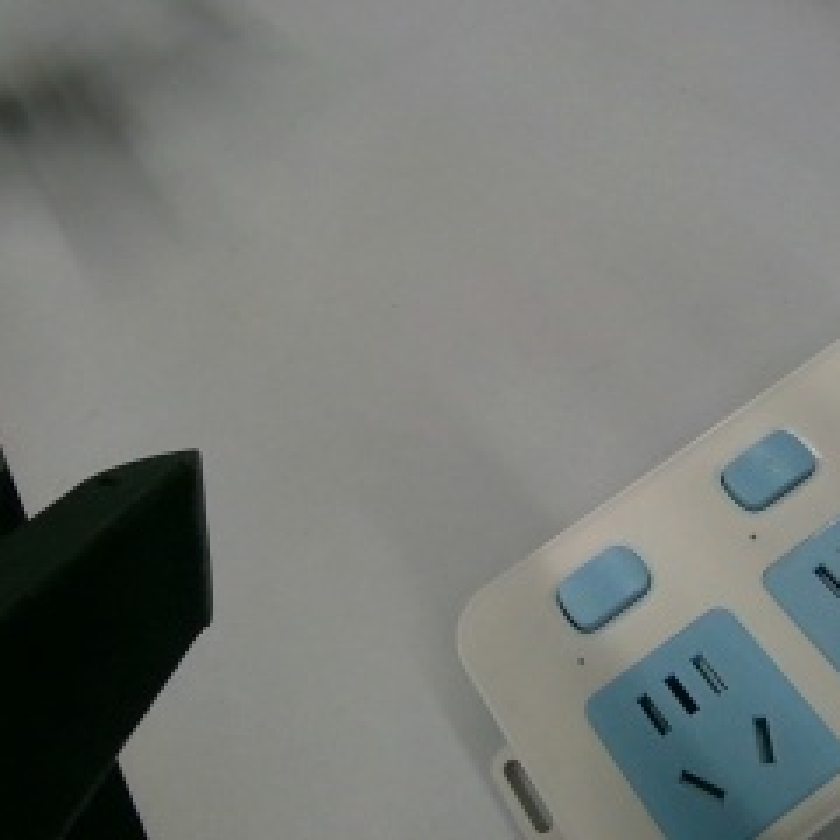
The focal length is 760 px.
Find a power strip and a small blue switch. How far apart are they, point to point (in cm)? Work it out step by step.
Power strip: at (715, 673), depth ≈ 14.1 cm
Small blue switch: at (771, 467), depth ≈ 15.6 cm
Offset across the image ≈ 4.1 cm
Depth offset = 15.6 − 14.1 = 1.5 cm
Total distance = √(offset across the image² + depth offset²) = √(4.1² + 1.5²) = 4.4 cm
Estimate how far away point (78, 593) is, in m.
0.069
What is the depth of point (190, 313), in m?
0.267
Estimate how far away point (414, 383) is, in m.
0.227
